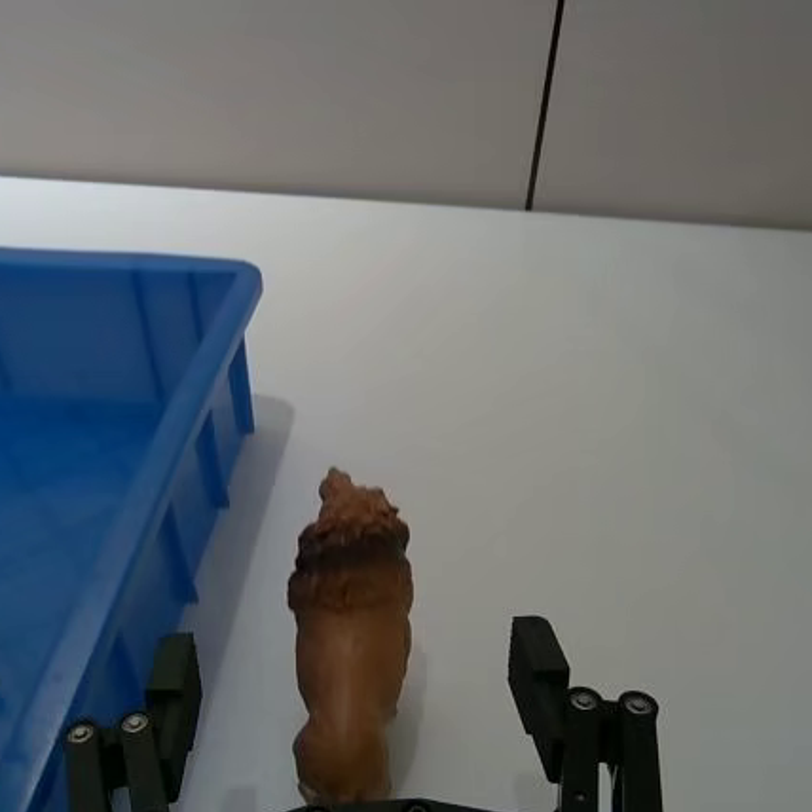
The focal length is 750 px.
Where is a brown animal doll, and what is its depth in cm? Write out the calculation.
Position in the image: (350, 636)
Edge pixels: (296, 635), (410, 635)
Size in the image = 410 − 296 = 114 px
Actual size ≈ 3.0 cm
Depth = focal length × actual size / size in the image = 750 × 3.0 / 114 = 19.7 cm
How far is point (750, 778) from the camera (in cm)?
21.2
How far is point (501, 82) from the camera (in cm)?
46.5
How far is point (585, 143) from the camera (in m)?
0.478
